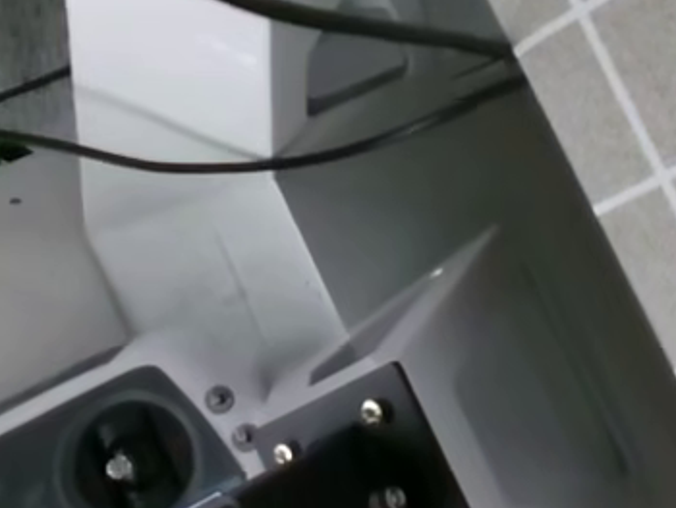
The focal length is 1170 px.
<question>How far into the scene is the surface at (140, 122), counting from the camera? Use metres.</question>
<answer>0.519 metres</answer>
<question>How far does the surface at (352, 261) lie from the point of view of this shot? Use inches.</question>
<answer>20.3 inches</answer>
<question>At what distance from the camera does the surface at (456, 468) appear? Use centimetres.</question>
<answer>36.4 centimetres</answer>
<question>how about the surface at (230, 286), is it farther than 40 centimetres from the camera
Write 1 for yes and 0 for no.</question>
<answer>1</answer>
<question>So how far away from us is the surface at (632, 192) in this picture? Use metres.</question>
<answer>0.310 metres</answer>
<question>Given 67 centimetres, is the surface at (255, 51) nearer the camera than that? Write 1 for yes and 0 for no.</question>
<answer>1</answer>
